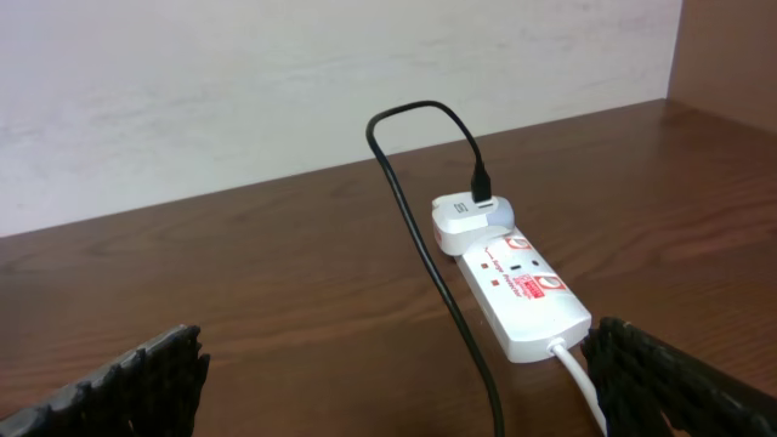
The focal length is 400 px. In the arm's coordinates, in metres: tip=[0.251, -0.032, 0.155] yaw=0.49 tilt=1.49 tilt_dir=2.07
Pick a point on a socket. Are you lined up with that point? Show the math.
Socket: pixel (516, 285)
Going straight down, the gripper lands: below the picture
Error right in the picture ≈ 0.078 m
Error up in the picture ≈ 0.170 m
Picture right, in the arm's axes = (cos(yaw), sin(yaw)) = (cos(0.49), sin(0.49)) = (0.882, 0.471)
Picture up, in the arm's axes = (-sin(yaw), cos(yaw)) = (-0.471, 0.882)
Move = error right · picture right + error up · picture up = 0.078 · (0.882, 0.471) + 0.170 · (-0.471, 0.882) = (-0.011, 0.187) m
Target = tip + move = (0.251, -0.032) + (-0.011, 0.187) = (0.240, 0.155) m
Length of the move = √((-0.011)² + 0.187²) = 0.187 m
Lined up (within 0.02 m)? 0.187 ≥ 0.02, so no
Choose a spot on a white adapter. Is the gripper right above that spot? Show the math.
White adapter: pixel (468, 219)
Going straight down, the gripper lands: below the picture
Error right in the picture ≈ 0.053 m
Error up in the picture ≈ 0.227 m
Picture right, in the arm's axes = (cos(yaw), sin(yaw)) = (cos(0.49), sin(0.49)) = (0.882, 0.471)
Picture up, in the arm's axes = (-sin(yaw), cos(yaw)) = (-0.471, 0.882)
Move = error right · picture right + error up · picture up = 0.053 · (0.882, 0.471) + 0.227 · (-0.471, 0.882) = (-0.060, 0.225) m
Target = tip + move = (0.251, -0.032) + (-0.060, 0.225) = (0.191, 0.193) m
Length of the move = √((-0.060)² + 0.225²) = 0.233 m
Lined up (within 0.02 m)? 0.233 ≥ 0.02, so no
